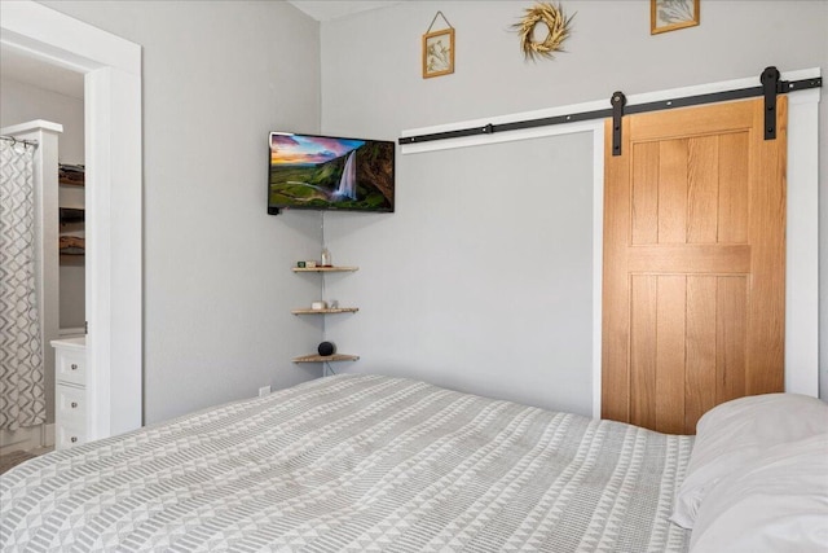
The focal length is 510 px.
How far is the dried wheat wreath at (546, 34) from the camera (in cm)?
259.4
